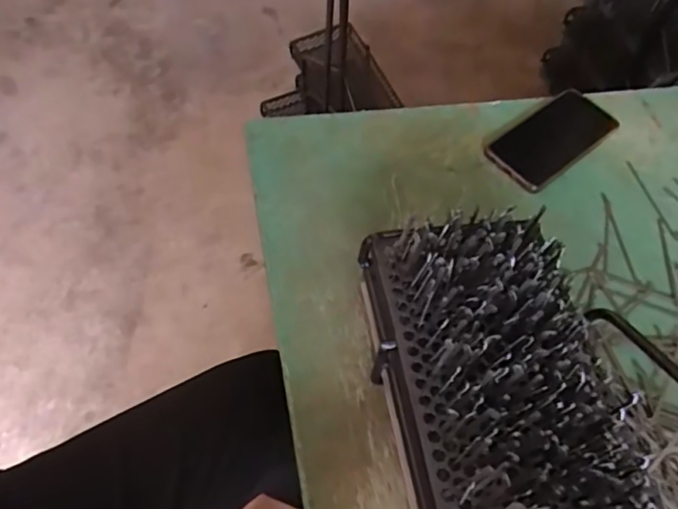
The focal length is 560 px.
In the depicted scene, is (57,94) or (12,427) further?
(57,94)

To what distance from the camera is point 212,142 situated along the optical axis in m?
1.374

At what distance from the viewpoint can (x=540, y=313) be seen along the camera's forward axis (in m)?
0.371

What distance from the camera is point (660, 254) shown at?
0.573 metres

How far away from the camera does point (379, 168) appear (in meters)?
0.591

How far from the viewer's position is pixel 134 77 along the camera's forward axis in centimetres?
153.9

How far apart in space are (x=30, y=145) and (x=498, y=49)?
136.1cm

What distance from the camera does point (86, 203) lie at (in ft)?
4.239

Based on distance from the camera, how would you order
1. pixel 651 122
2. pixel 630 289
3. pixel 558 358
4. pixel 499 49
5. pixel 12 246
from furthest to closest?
pixel 499 49 → pixel 12 246 → pixel 651 122 → pixel 630 289 → pixel 558 358

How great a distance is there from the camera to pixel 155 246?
127.6 cm

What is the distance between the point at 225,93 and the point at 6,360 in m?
0.859

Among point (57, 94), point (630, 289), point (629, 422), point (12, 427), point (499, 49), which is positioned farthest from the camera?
point (499, 49)

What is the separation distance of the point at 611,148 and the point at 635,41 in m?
0.888

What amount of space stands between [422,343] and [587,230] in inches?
11.30

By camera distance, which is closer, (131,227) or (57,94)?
(131,227)

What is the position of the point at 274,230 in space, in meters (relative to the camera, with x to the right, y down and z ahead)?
(-0.063, -0.023, 0.542)

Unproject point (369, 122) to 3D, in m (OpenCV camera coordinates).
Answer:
(0.034, -0.145, 0.619)

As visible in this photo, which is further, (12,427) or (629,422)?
(12,427)

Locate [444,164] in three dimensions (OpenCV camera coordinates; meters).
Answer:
(0.114, -0.097, 0.604)

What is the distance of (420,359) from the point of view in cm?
38.8

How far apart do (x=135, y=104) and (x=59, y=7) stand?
1.557 ft

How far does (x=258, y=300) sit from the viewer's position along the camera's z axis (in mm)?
1175

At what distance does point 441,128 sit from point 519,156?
91 mm
